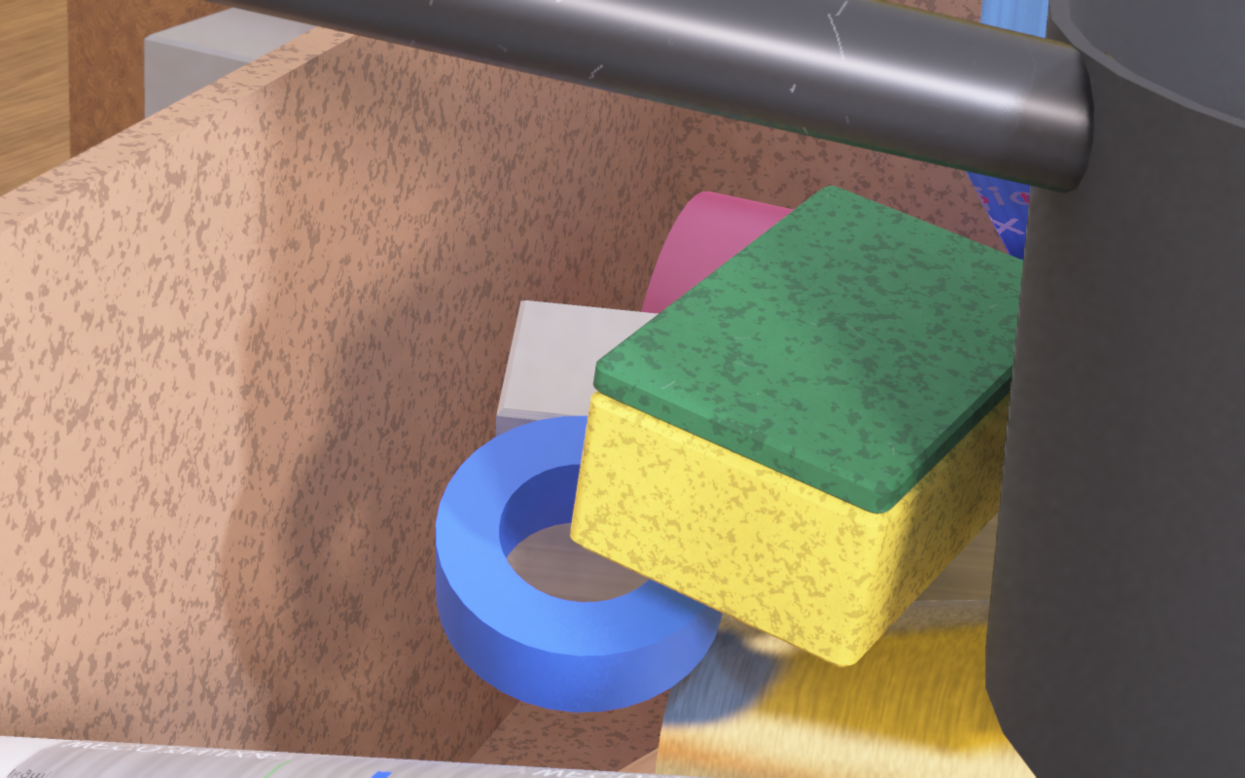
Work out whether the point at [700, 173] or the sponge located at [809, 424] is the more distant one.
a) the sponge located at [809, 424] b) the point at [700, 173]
b
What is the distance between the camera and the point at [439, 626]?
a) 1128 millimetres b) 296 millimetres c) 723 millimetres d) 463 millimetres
c
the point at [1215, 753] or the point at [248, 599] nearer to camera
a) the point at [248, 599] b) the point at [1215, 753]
b
